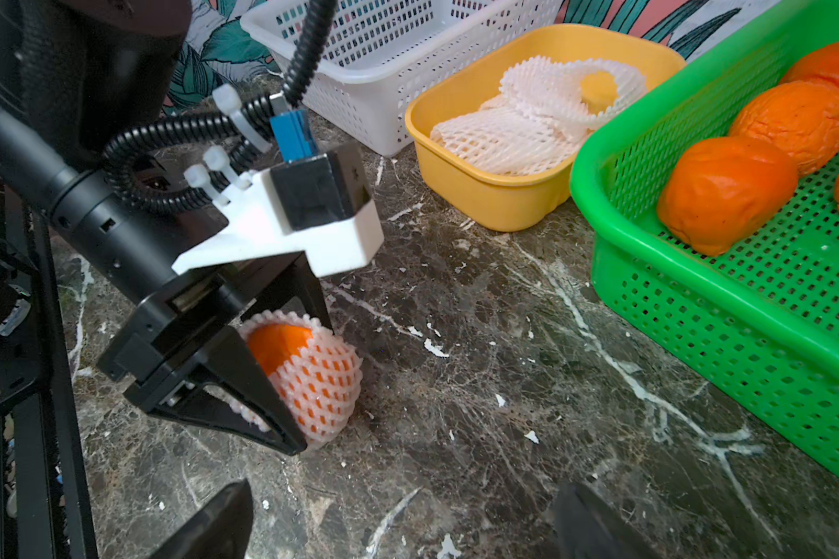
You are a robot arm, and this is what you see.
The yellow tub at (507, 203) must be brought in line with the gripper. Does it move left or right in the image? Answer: Left.
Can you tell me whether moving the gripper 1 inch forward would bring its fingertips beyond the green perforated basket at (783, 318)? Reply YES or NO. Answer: NO.
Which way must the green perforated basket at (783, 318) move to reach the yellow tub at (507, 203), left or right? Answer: Left.
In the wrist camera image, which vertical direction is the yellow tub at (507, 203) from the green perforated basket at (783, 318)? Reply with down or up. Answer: Up.
